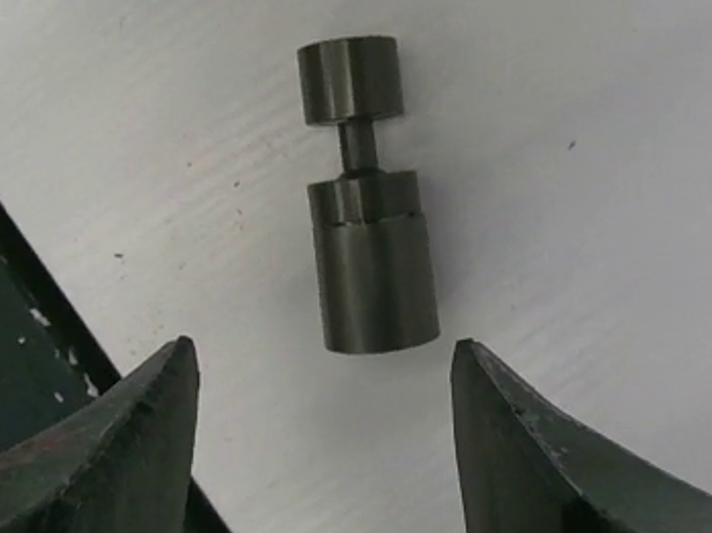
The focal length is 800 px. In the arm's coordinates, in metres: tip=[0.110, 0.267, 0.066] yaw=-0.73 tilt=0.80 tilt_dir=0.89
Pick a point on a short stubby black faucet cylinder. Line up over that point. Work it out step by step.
Short stubby black faucet cylinder: pixel (369, 218)
Spot straight below the gripper: (335, 329)
Gap right in the image ≈ 0.008 m
Gap up in the image ≈ 0.026 m
Image right, in the arm's axes = (cos(yaw), sin(yaw)) = (cos(-0.73), sin(-0.73)) = (0.745, -0.667)
Image up, in the arm's axes = (-sin(yaw), cos(yaw)) = (0.667, 0.745)
Move = gap right × image right + gap up × image up = 0.008 × (0.745, -0.667) + 0.026 × (0.667, 0.745) = (0.023, 0.014) m
Target = tip + move = (0.110, 0.267) + (0.023, 0.014) = (0.133, 0.281) m
Distance to move = √(0.023² + 0.014²) = 0.027 m
Lined up before the move (within 0.02 m)? 0.027 ≥ 0.02, so no
